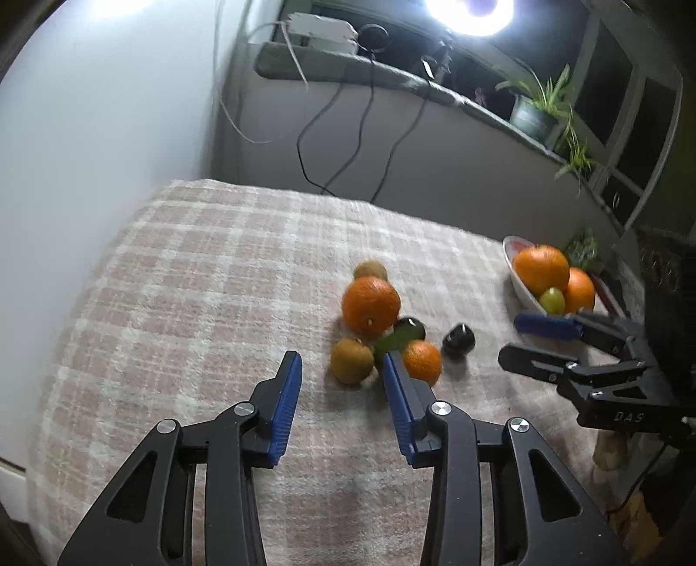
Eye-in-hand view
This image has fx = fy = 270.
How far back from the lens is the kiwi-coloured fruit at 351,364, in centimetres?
14.7 centimetres, roughly.

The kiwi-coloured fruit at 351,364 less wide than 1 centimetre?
nope

